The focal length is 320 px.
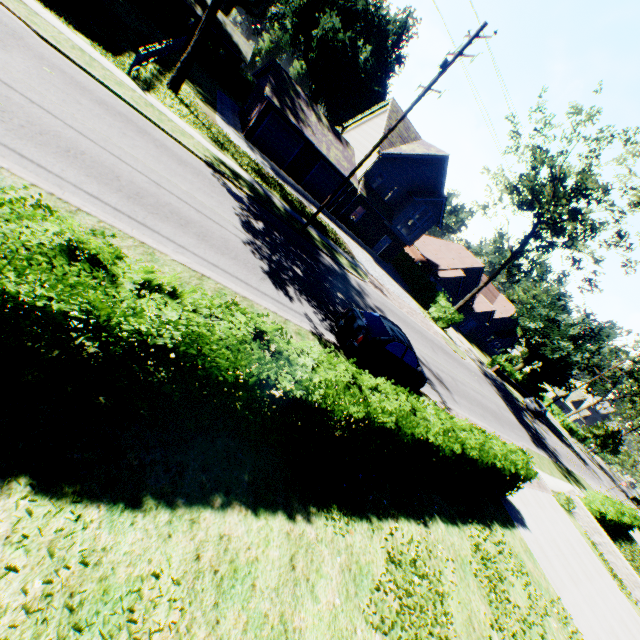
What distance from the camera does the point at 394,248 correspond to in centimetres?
3638

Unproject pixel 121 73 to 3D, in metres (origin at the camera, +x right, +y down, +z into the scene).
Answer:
(-8.70, -10.81, 14.03)

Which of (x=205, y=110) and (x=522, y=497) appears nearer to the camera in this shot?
(x=522, y=497)

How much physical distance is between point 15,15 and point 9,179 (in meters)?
9.90

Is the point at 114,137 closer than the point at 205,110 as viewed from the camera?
Yes

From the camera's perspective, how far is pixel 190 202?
10461 mm

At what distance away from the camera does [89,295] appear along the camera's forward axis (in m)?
3.21

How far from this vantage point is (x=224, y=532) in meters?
4.30

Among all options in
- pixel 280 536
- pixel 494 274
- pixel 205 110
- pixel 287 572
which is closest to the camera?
pixel 287 572

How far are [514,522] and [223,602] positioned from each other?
1237 centimetres

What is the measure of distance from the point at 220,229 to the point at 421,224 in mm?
29504

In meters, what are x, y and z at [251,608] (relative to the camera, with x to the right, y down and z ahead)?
(-0.84, 3.55, 3.93)

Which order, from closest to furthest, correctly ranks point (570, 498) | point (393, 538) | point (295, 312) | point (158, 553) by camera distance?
point (158, 553), point (393, 538), point (295, 312), point (570, 498)

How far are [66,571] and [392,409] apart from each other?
5334 millimetres

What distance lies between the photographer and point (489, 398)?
25.9 meters

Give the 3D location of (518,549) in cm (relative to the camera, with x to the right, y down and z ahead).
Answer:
(657, 759, 1059)

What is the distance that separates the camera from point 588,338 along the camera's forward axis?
42.6m

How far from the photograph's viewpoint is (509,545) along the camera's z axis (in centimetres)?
1020

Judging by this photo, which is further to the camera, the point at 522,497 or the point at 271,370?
the point at 522,497

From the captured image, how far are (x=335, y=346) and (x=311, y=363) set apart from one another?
552 cm

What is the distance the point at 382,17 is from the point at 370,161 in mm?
41667

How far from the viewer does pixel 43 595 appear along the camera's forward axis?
2.82 meters

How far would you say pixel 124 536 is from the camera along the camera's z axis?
3.53 metres
